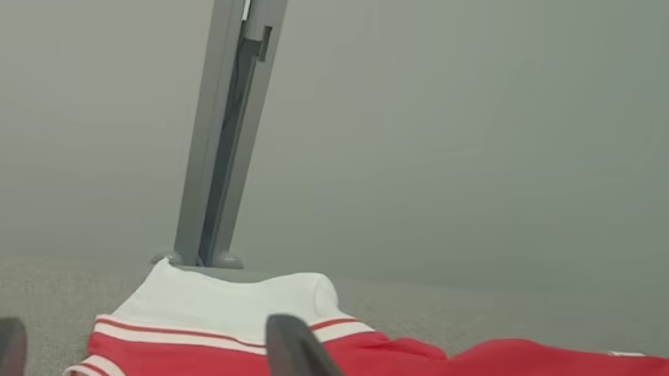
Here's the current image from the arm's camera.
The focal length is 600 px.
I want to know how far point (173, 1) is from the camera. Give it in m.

0.593 m

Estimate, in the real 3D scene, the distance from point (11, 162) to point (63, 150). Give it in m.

0.056 m

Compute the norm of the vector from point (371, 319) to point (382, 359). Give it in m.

0.090 m

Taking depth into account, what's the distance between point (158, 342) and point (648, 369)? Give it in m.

0.283 m

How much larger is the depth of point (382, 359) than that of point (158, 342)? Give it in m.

0.041 m

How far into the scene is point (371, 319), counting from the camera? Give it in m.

0.406 m

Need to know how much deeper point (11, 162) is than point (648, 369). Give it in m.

0.191 m

